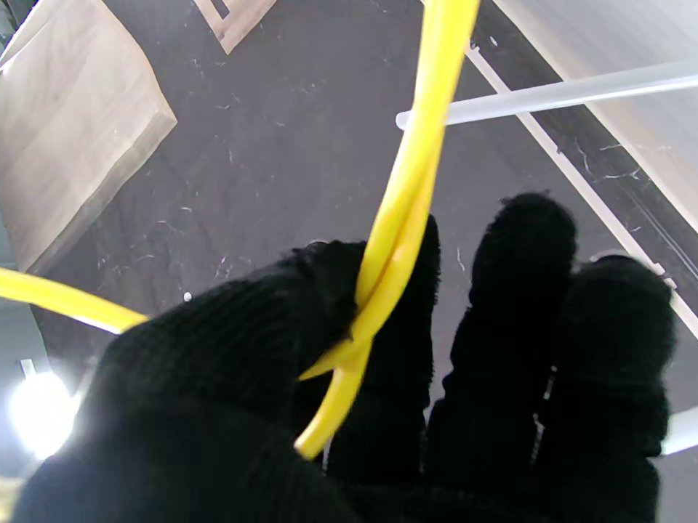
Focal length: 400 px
<question>How far is the point at column 670, row 170 from the point at column 695, row 317 (cm)?</question>
<answer>about 15.1 cm</answer>
<question>which one is more distant the point at column 212, row 76 or the point at column 107, row 161</question>
<answer>the point at column 107, row 161</answer>
<question>What's the camera's distance to the point at column 526, row 101 (cm)?</question>
<answer>about 18.8 cm</answer>
